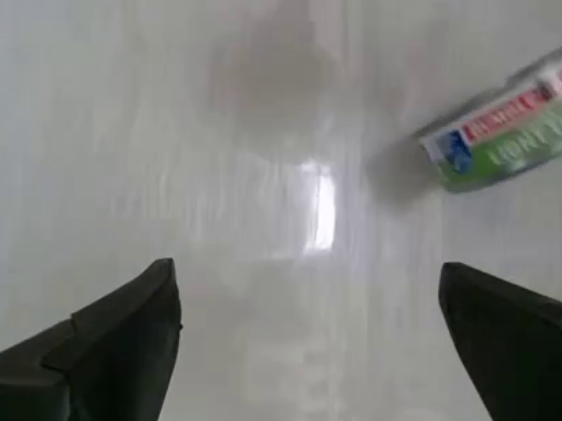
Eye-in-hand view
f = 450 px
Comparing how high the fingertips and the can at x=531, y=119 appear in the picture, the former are lower.
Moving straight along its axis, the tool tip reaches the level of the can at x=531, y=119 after 7.5 centimeters.
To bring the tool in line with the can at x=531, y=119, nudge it right.
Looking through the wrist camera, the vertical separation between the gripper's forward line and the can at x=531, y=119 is 2.7 centimeters up.
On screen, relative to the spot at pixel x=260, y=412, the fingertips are higher.
